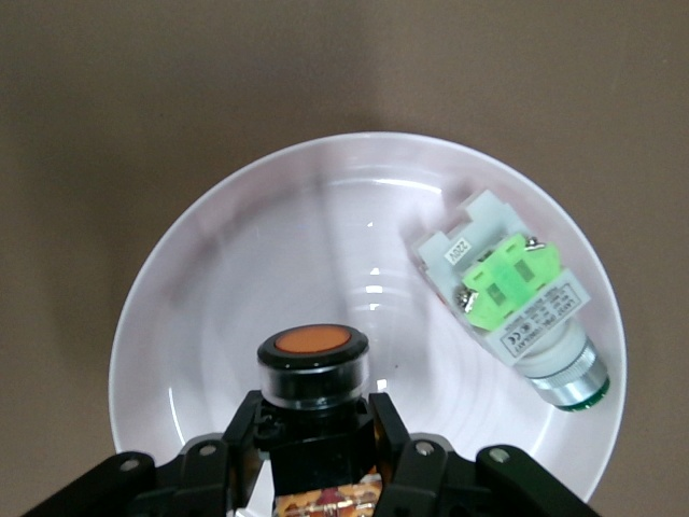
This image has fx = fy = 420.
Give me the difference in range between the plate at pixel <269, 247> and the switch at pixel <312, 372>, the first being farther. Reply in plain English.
It's 29 millimeters farther away.
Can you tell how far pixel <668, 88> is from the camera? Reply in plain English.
159 millimeters, roughly.
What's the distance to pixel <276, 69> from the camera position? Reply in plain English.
About 146 millimeters.
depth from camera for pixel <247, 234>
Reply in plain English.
The depth is 149 millimeters.
